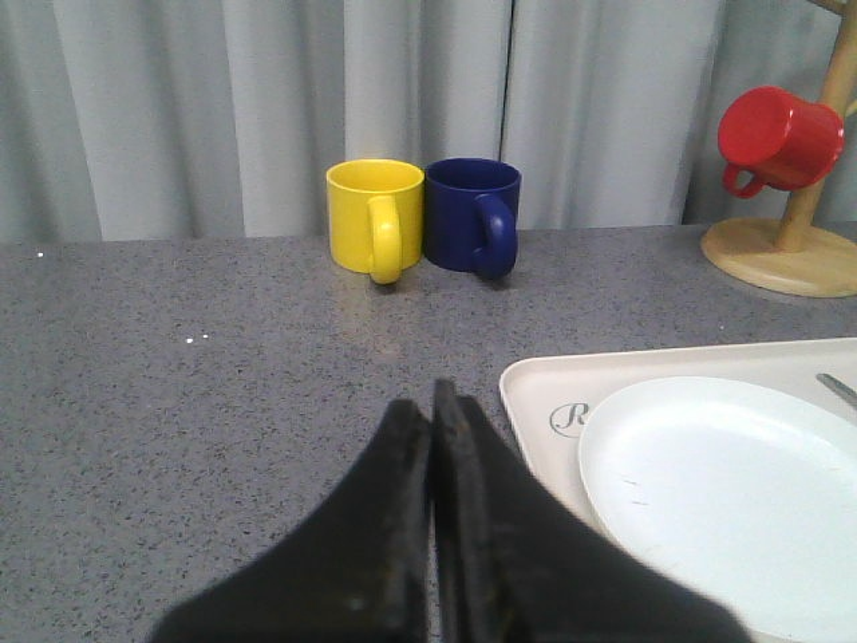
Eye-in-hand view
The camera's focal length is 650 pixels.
Grasp planning: width of the yellow mug at pixel (372, 193)? Reply in plain English.
The span of the yellow mug at pixel (372, 193) from edge to edge is 8.3cm.
I'd like the distance from the camera to the wooden mug stand. Reply in plain English.
The depth of the wooden mug stand is 61.8cm.
Which of the two, the yellow mug at pixel (372, 193) or the white plate, is further from the camera? Reply in plain English.
Comparing how far the yellow mug at pixel (372, 193) and the white plate are from the camera, the farther is the yellow mug.
Compute the depth of the red mug at pixel (778, 137) in camera coordinates. Reply in plain English.
Relative to the camera, the red mug at pixel (778, 137) sits at a depth of 50.8cm.
Tell me how far into the scene the blue mug at pixel (472, 193) sits, measured from the camera. Reply in plain English.
The blue mug at pixel (472, 193) sits 56.6cm from the camera.
